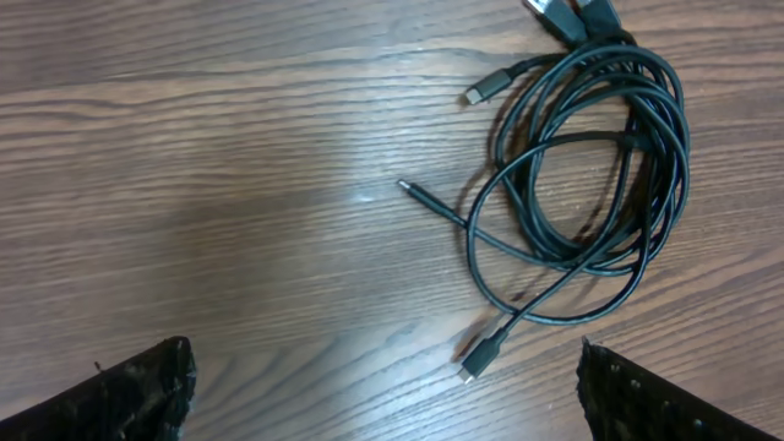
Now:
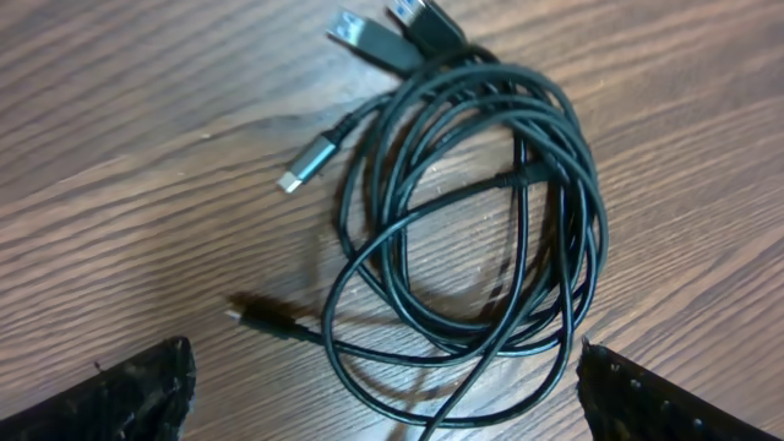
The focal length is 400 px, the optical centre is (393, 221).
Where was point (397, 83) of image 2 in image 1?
[562, 50]
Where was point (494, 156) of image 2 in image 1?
[611, 123]
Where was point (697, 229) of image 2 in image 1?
[743, 225]
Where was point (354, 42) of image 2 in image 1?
[542, 10]
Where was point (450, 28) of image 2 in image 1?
[612, 15]
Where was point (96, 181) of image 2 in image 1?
[333, 59]
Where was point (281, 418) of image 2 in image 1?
[403, 282]
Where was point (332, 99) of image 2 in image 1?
[512, 48]
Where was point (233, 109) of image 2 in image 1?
[443, 35]
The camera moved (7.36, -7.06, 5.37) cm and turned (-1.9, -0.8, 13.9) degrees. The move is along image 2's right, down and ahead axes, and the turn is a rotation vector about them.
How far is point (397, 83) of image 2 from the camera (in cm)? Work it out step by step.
In image 1: (562, 50)
Lens distortion: small
With the camera's turn undone = (562, 50) rotated by (1.9, 0.8, -13.9) degrees = (523, -4)
Shift in x = 523 - 397 = 126 px
Pixels from centre = 523 - 393 = 130 px
Depth = (focal length * move right - pixels from centre * move ahead) / shift = (400 * 7.36 - 130 * 5.37) / 126 = (2944 - 698.1) / 126 = 2245.9 / 126 = 17.8 cm
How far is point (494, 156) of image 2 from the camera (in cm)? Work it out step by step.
In image 1: (611, 123)
Lens distortion: small
With the camera's turn undone = (611, 123) rotated by (1.9, 0.8, -13.9) degrees = (588, 57)
Shift in y = 57 - 156 = -99 px
Pixels from centre = 57 - 221 = -164 px
Depth = (focal length * move down - pixels from centre * move ahead) / shift = (400 * (-7.06) - (-164) * 5.37) / (-99) = (-2824 - (-880.68)) / (-99) = -1943.32 / (-99) = 19.6 cm
